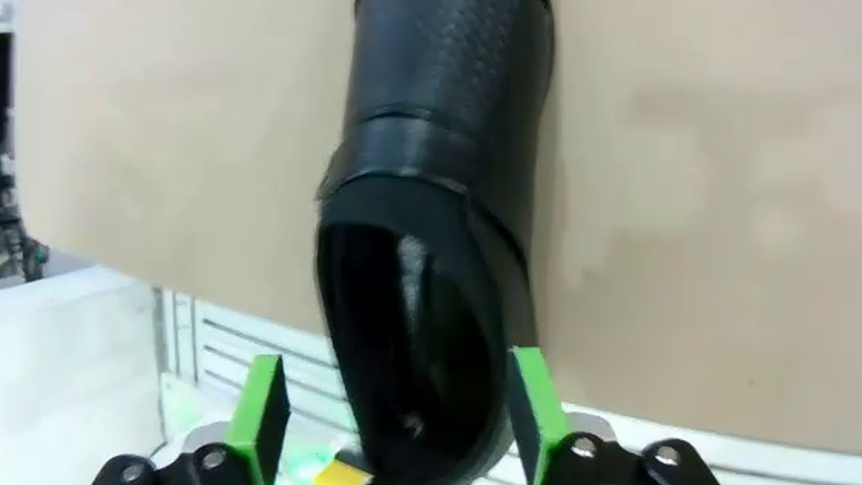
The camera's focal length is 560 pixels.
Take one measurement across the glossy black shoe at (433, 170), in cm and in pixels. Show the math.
Physical size ≈ 7.1 cm
Edges: (330, 164), (532, 176)
Apparent size = √((532 − 330)² + (176 − 164)²) = 202 px
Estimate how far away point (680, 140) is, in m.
0.20
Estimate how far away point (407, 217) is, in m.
0.16
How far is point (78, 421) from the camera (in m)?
1.43
